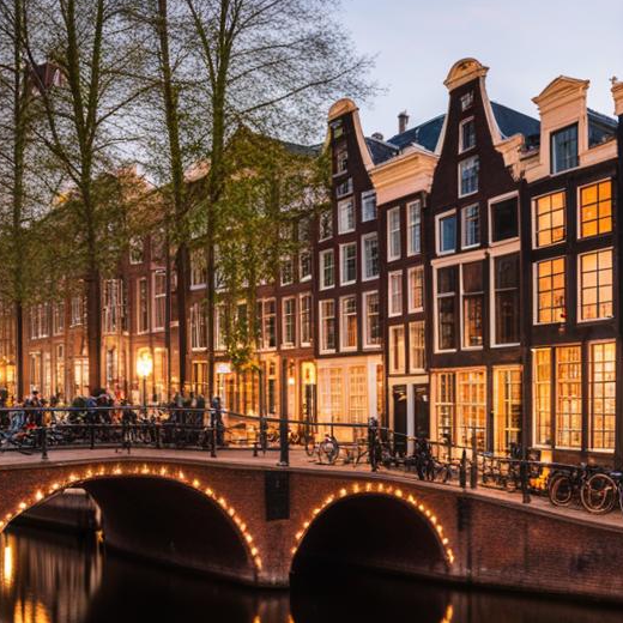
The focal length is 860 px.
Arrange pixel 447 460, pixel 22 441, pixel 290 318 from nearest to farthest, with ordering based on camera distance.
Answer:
1. pixel 22 441
2. pixel 447 460
3. pixel 290 318

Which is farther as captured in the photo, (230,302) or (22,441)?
(230,302)

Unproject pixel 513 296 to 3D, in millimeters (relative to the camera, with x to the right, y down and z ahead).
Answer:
(6543, -449, 28016)

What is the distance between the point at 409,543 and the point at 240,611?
198 inches

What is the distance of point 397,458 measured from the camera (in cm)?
1988

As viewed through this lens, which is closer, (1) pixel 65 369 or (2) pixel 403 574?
(2) pixel 403 574

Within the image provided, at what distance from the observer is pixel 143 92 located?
23.9 metres

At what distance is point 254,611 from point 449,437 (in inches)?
521

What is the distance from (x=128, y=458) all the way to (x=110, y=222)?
356 inches

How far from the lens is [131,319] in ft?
171

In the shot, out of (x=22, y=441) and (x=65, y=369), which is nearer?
(x=22, y=441)

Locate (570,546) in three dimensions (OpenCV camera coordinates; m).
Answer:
(5.31, 4.79, 16.97)

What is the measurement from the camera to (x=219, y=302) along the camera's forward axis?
2468cm

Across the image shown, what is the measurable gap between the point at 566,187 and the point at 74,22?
14.7 metres

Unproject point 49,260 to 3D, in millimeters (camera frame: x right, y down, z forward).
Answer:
(-7164, -1338, 24122)

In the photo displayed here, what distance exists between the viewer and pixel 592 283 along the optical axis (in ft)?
83.4

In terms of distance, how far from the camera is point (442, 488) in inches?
742

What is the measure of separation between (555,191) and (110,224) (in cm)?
1328

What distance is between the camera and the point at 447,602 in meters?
17.9

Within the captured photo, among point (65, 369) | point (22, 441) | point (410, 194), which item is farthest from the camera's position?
point (65, 369)

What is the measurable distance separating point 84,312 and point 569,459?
41.1 meters

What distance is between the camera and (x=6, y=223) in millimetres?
24837

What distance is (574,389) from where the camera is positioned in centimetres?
2568
